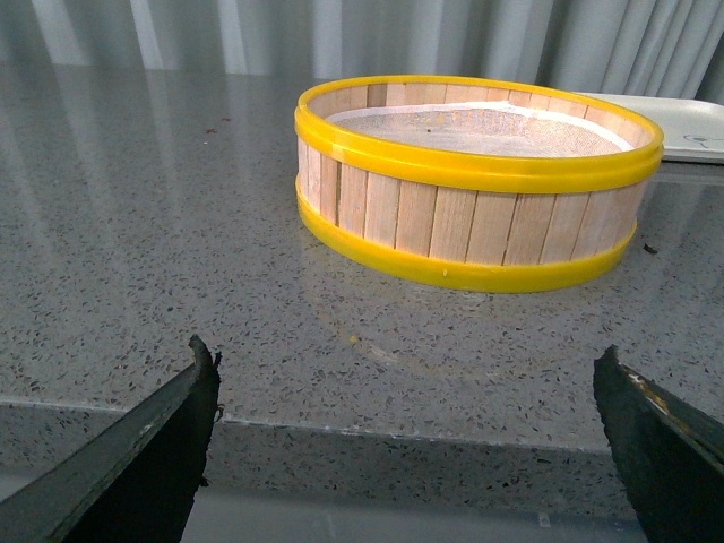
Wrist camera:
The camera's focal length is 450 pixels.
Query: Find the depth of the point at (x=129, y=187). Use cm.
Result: 32.4
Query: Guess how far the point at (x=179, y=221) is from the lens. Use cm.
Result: 27.9
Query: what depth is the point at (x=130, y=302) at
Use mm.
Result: 207
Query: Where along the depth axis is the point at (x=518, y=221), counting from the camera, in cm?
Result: 20.6
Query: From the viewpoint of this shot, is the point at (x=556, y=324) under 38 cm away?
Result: yep
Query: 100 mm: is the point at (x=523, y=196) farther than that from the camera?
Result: yep
